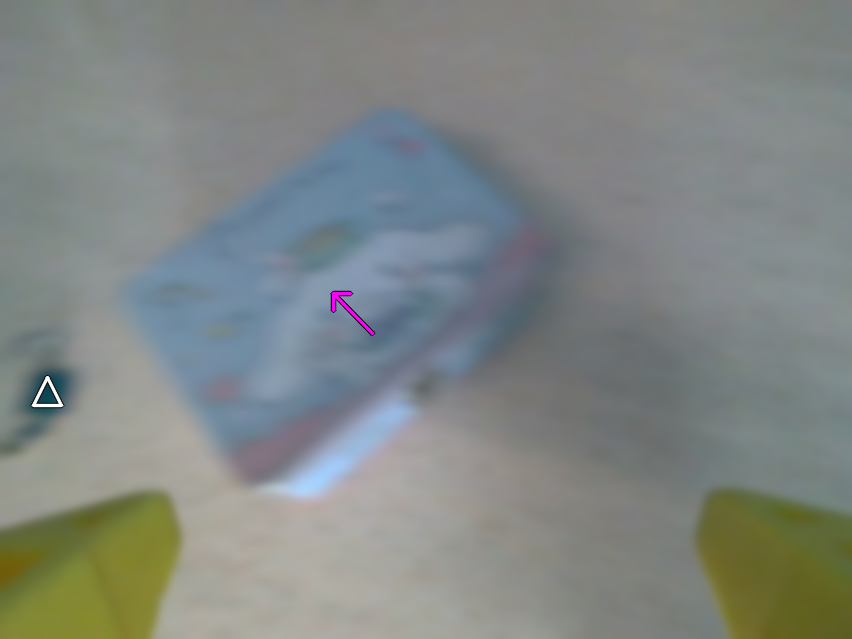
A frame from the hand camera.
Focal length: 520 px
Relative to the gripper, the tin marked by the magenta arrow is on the left.
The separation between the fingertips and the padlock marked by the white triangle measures 31.7 centimetres.
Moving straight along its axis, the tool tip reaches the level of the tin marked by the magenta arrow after 15.5 centimetres.
